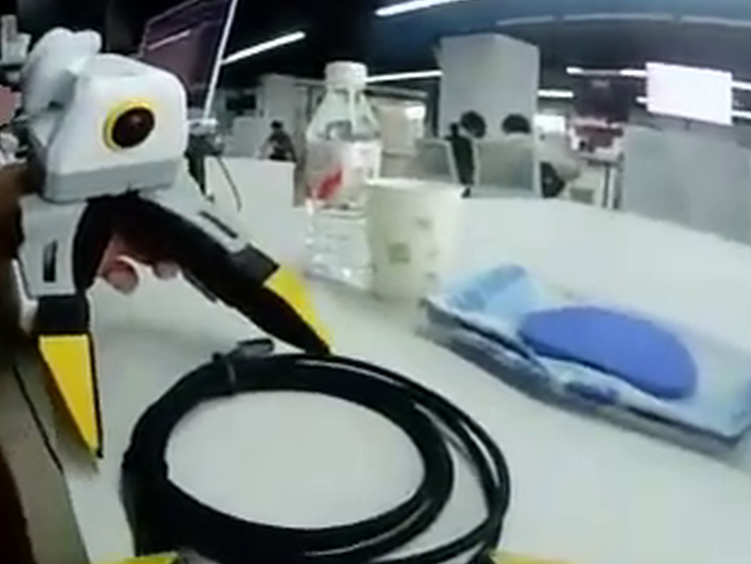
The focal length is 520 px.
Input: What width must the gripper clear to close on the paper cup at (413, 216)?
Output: 2.4in
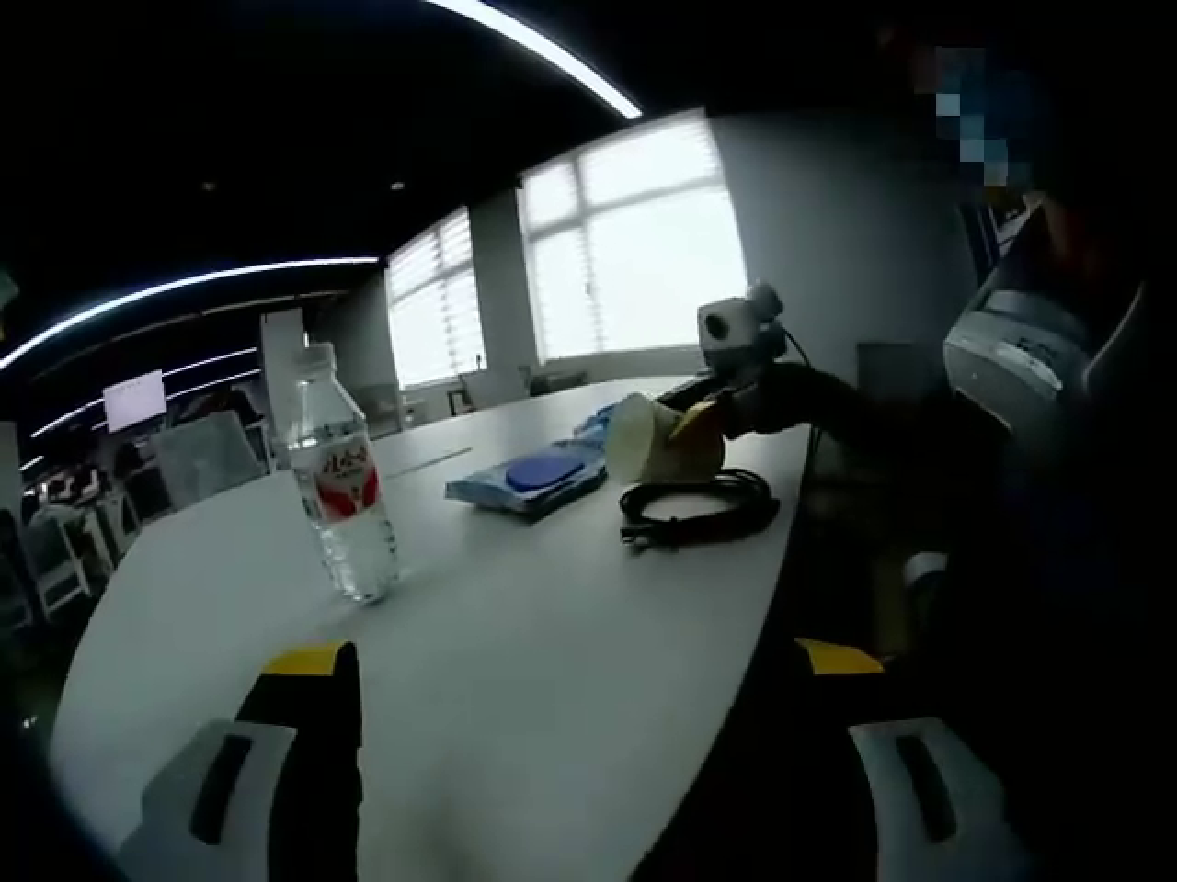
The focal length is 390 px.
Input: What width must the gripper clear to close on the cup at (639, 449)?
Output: 2.3in
